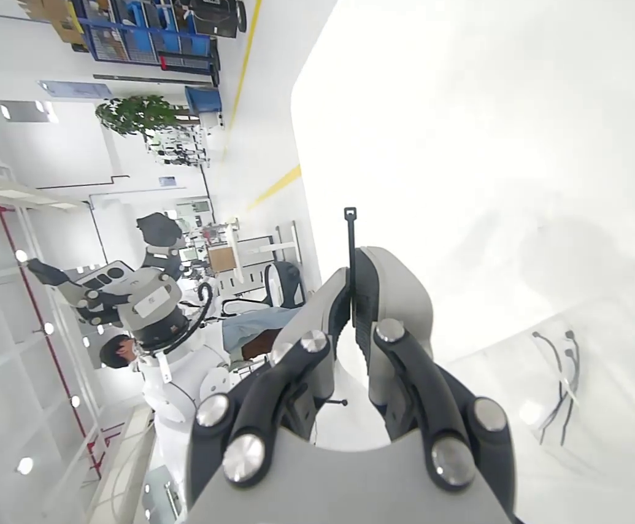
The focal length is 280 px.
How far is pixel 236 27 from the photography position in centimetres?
302.6

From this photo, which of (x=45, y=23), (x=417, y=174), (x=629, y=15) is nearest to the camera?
(x=629, y=15)

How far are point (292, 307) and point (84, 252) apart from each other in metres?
5.296

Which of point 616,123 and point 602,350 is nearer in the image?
point 616,123

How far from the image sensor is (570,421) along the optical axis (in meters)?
0.175

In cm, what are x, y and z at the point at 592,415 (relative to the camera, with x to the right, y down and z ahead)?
(18.7, 10.4, 16.1)

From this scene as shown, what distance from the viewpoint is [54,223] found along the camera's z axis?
591.8cm

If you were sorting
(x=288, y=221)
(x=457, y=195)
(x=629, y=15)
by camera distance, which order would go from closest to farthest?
1. (x=629, y=15)
2. (x=457, y=195)
3. (x=288, y=221)

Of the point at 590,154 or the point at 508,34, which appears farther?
the point at 508,34

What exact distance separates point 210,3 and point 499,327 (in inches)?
152.95

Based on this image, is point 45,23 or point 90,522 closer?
point 45,23

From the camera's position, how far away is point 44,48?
3688 millimetres

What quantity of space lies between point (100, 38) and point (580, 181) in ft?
16.815

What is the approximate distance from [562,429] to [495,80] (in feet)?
0.870

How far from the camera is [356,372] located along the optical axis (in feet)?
1.689

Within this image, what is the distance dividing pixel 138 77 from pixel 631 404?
538.3 cm

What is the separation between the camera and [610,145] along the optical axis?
0.134 m

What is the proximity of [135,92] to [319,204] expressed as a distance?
5170 millimetres

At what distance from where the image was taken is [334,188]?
0.465 meters

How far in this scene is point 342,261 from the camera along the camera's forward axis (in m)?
0.484

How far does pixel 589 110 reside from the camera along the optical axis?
0.140 m

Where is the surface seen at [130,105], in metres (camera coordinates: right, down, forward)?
(-2.702, -2.299, 4.470)

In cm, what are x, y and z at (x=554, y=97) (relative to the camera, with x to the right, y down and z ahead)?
(14.9, -10.3, 15.5)
